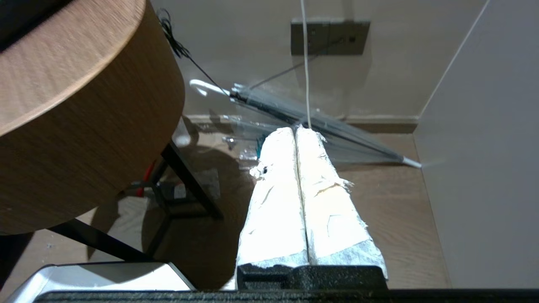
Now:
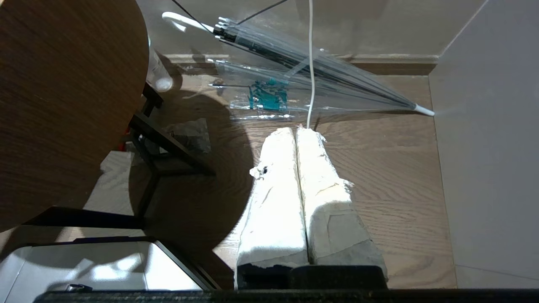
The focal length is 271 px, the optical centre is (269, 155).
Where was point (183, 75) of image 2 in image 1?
[200, 133]
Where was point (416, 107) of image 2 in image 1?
[404, 160]
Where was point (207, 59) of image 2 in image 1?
[222, 119]
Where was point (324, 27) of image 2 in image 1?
[319, 93]
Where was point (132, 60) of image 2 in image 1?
[175, 101]
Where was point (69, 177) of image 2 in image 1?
[120, 180]
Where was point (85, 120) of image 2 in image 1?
[141, 136]
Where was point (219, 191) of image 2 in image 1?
[226, 234]
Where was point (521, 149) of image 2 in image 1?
[489, 184]
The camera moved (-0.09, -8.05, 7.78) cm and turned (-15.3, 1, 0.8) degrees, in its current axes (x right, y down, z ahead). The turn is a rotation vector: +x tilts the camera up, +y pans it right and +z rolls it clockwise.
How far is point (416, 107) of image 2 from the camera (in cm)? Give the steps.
Same point in image 1: (404, 160)
Lens distortion: small
Corrected for the turn = (404, 160) rotated by (15.3, -1, -0.8) degrees = (402, 85)
Disparity in y = 85 − 107 = -22 px
Pixels from centre = 85 − 155 = -70 px
Depth = (focal length × move down − pixels from centre × move ahead) / disparity = (271 × (-8.05) − (-70) × 7.78) / (-22) = (-2181.55 − (-544.6)) / (-22) = -1636.95 / (-22) = 74.4 cm
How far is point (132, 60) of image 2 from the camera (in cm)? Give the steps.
Same point in image 1: (175, 101)
Lens distortion: small
Corrected for the turn = (175, 101) rotated by (15.3, -1, -0.8) degrees = (159, 20)
Disparity in y = 20 − 60 = -40 px
Pixels from centre = 20 − 155 = -135 px
Depth = (focal length × move down − pixels from centre × move ahead) / disparity = (271 × (-8.05) − (-135) × 7.78) / (-40) = (-2181.55 − (-1050.3)) / (-40) = -1131.25 / (-40) = 28.3 cm
